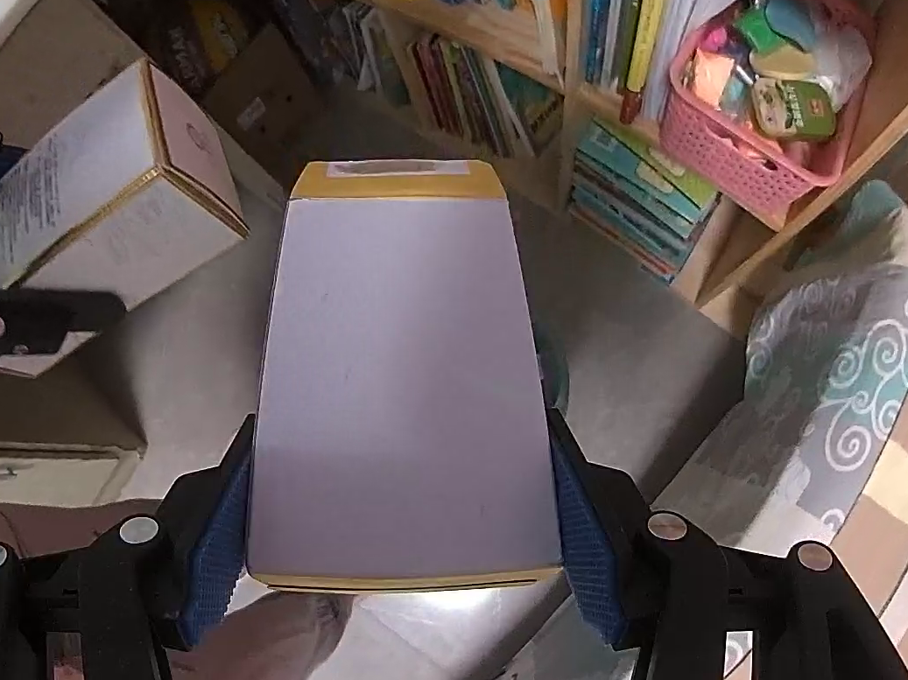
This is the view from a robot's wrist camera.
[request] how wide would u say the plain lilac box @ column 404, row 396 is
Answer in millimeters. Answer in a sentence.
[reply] The plain lilac box @ column 404, row 396 is roughly 58 mm across.
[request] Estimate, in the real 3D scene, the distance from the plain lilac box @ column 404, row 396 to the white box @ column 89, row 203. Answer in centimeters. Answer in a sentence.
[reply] The straight-line distance between the plain lilac box @ column 404, row 396 and the white box @ column 89, row 203 is 9.5 cm.
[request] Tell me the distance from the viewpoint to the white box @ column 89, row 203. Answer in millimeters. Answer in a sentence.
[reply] Looking through the camera, the white box @ column 89, row 203 is about 122 mm away.
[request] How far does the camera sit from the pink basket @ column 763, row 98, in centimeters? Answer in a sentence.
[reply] Along the camera's viewing axis, the pink basket @ column 763, row 98 is 39.9 cm out.
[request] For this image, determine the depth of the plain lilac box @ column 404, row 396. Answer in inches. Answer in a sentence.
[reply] From the viewpoint of this photo, the plain lilac box @ column 404, row 396 is 4.2 in away.
